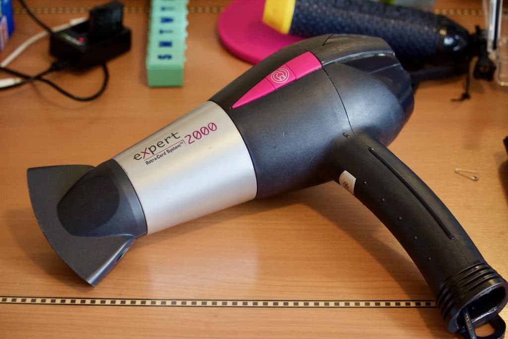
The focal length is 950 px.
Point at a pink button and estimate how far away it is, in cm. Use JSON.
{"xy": [282, 77], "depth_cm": 62.0}
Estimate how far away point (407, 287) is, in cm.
60.3
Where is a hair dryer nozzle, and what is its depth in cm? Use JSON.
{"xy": [61, 220], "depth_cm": 58.3}
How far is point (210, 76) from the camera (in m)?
0.750
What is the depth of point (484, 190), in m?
0.668
